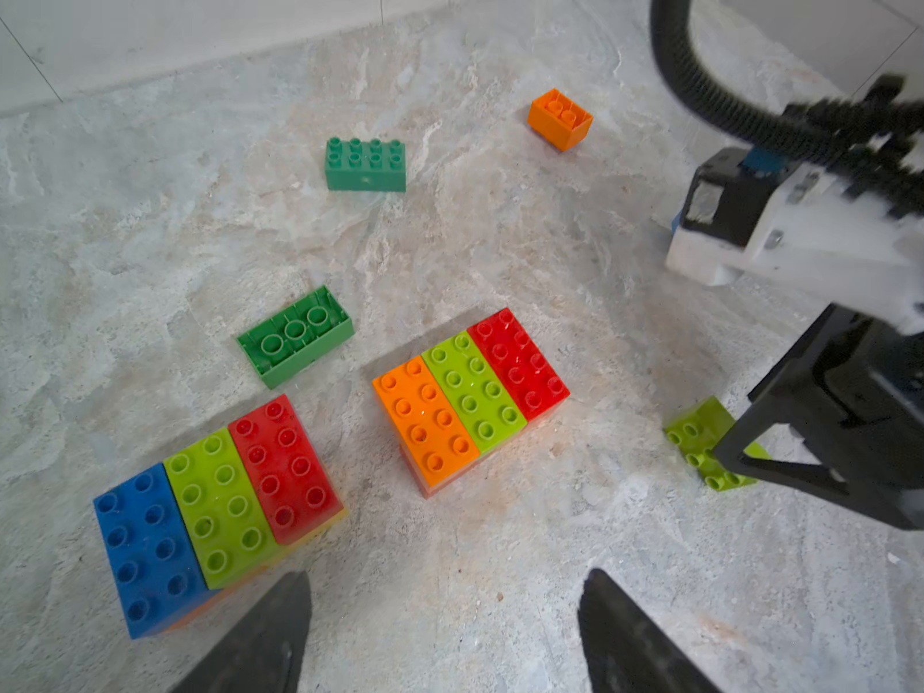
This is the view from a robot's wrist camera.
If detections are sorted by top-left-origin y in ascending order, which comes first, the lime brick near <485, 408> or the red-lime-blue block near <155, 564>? the lime brick
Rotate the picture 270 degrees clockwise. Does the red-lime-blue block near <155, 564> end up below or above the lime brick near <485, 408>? below
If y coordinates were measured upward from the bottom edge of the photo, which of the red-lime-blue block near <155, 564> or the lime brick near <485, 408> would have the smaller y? the red-lime-blue block
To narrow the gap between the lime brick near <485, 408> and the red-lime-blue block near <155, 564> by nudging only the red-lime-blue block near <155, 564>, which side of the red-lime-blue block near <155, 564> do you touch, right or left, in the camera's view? left
